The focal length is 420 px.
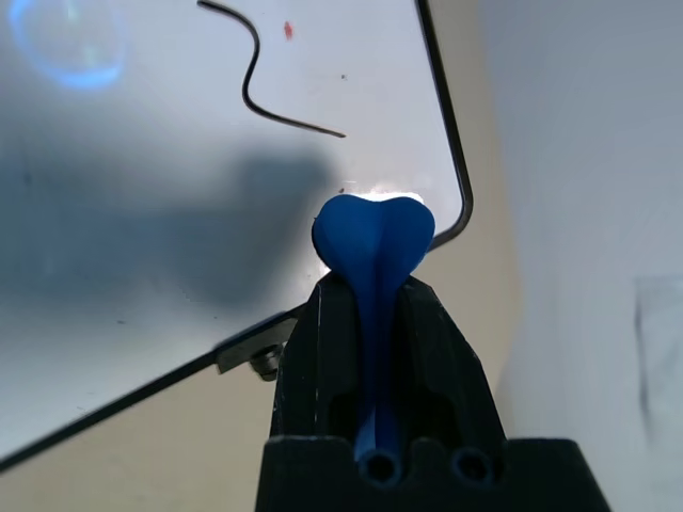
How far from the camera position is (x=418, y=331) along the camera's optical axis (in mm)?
92

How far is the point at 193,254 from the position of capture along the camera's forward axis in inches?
5.73

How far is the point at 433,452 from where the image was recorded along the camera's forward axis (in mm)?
63

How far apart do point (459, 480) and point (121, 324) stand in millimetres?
120

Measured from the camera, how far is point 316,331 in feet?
0.30

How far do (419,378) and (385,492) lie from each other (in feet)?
0.09

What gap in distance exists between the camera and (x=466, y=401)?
0.251 ft

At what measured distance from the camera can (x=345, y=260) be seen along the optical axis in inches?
4.40

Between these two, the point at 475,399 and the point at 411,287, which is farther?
the point at 411,287

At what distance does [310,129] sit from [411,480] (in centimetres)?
12.4

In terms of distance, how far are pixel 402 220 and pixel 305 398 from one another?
0.06m

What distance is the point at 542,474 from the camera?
0.202 ft

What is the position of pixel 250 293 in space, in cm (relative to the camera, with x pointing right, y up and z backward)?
(-3.2, -1.4, -15.8)

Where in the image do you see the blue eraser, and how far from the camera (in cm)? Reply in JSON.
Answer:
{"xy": [374, 229], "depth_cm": 11.6}

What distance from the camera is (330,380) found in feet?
0.26

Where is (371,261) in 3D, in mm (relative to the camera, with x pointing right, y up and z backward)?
(10, -2, -113)

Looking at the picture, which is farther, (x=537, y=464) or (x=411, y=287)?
(x=411, y=287)
